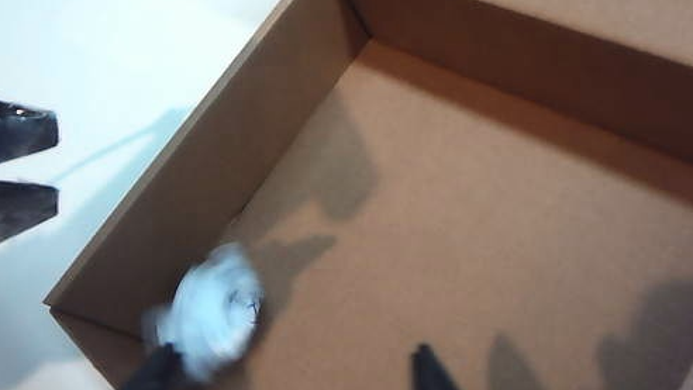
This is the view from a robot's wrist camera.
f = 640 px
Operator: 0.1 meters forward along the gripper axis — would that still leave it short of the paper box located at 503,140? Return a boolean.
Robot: True
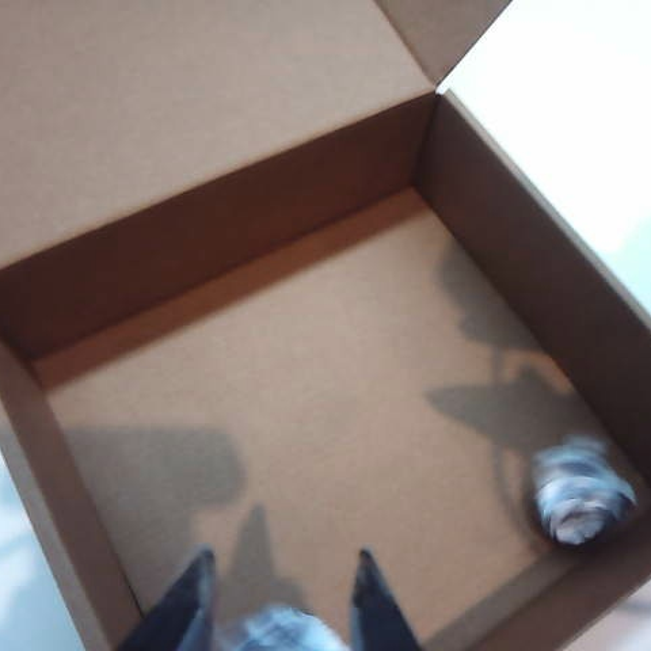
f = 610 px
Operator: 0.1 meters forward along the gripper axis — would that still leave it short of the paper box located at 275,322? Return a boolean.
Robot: True
